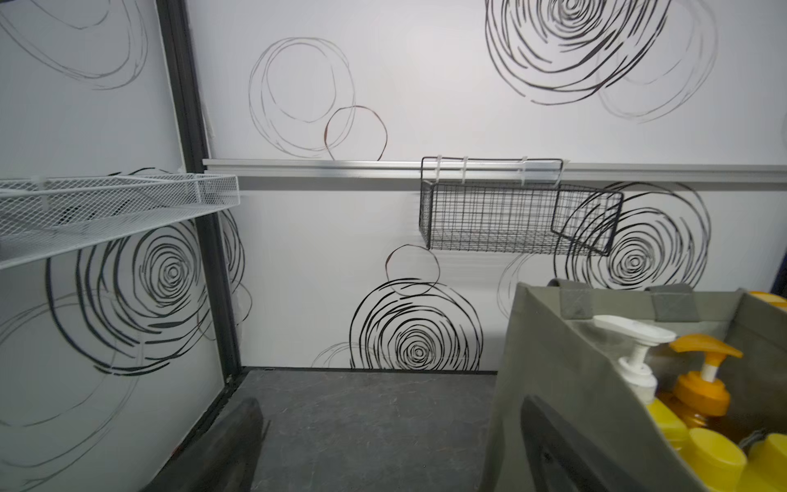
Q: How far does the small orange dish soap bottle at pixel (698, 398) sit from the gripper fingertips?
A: 35.6 centimeters.
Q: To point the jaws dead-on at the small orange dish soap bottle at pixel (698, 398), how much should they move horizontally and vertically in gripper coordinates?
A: Right: 30.0 centimeters and down: 15.4 centimeters.
